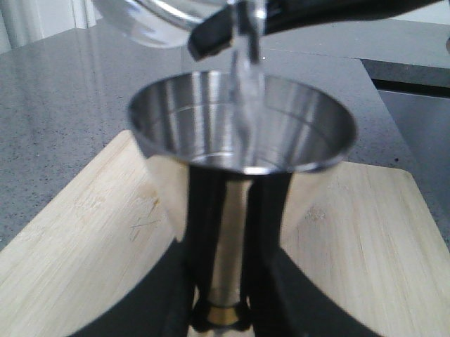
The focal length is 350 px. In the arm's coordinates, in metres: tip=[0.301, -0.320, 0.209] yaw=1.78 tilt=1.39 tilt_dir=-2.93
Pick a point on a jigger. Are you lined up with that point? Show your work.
Jigger: pixel (228, 203)
Where the gripper would land if lowered straight down: (224, 252)
Offset right in the picture ≈ 0.000 m
Offset up in the picture ≈ -0.037 m, after correcting for the viewing angle (in raw pixels, the point is above the landing spot)
Picture right, in the arm's axes = (cos(yaw), sin(yaw)) = (cos(1.78), sin(1.78)) = (-0.208, 0.978)
Picture up, in the arm's axes = (-sin(yaw), cos(yaw)) = (-0.978, -0.208)
Move = offset right × picture right + offset up × picture up = 0.000 × (-0.208, 0.978) + (-0.037) × (-0.978, -0.208) = (0.036, 0.008) m
Target = tip + move = (0.301, -0.320) + (0.036, 0.008) = (0.337, -0.312) m
Distance to move = √(0.036² + 0.008²) = 0.037 m
Lined up (within 0.02 m)? 0.037 ≥ 0.02, so no
